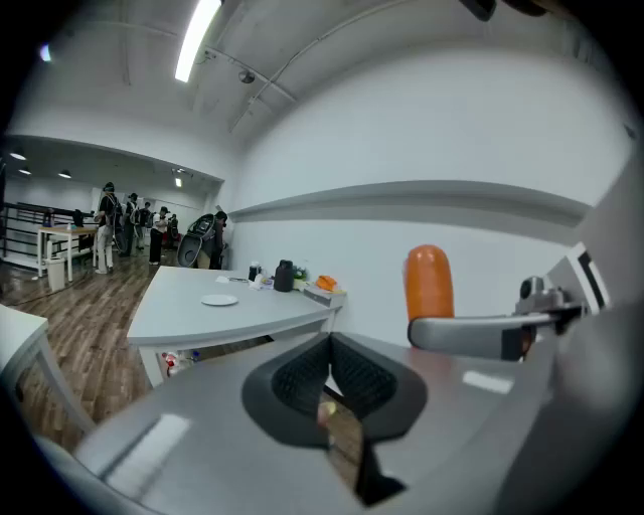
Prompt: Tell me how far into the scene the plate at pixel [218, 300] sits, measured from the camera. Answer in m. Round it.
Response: About 0.63 metres

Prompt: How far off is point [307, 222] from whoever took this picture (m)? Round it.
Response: About 1.25 metres

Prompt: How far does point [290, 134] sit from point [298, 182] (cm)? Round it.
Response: About 82 centimetres

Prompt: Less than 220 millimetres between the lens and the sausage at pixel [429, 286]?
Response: Yes

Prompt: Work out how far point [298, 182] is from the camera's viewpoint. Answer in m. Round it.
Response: About 1.17 metres

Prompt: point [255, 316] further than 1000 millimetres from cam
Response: No

